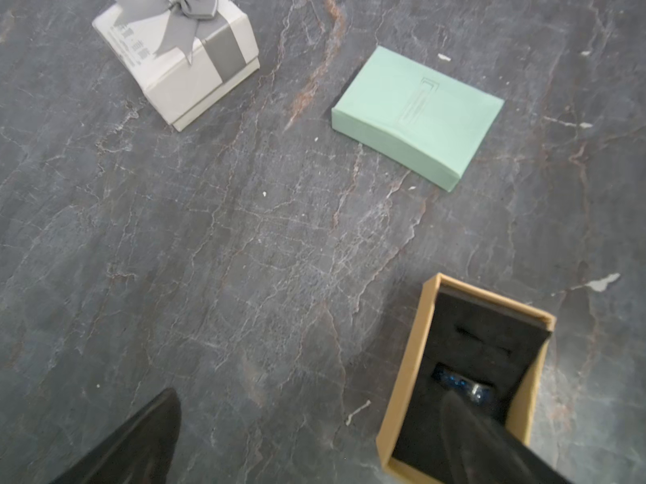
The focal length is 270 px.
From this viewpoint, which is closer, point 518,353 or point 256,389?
point 518,353

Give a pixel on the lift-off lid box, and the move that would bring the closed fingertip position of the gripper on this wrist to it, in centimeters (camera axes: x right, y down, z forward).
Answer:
(410, 378), offset (4.0, 0.2, 1.9)

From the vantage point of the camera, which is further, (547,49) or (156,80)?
(547,49)

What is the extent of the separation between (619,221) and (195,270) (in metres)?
0.232

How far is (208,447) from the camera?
0.440ft

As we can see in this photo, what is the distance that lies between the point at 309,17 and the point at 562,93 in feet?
0.566

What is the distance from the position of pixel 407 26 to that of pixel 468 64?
5.0 cm

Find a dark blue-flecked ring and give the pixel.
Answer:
[461,380]

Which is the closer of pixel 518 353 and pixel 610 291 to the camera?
pixel 518 353

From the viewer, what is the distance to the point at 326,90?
18.5 cm

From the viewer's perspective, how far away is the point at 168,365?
146 mm

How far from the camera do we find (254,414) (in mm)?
136

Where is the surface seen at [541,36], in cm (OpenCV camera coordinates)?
(14.0, -12.4, 18.1)

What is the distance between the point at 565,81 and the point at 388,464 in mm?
221

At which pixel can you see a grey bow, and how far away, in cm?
(179,34), 15.9 cm

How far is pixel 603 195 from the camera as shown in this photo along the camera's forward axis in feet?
0.497

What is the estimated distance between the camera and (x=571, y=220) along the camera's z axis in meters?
0.149

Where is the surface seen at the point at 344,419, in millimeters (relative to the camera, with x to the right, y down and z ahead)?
(10, 81, 133)

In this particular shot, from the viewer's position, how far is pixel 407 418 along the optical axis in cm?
11.6

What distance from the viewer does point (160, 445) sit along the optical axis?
7.9 cm
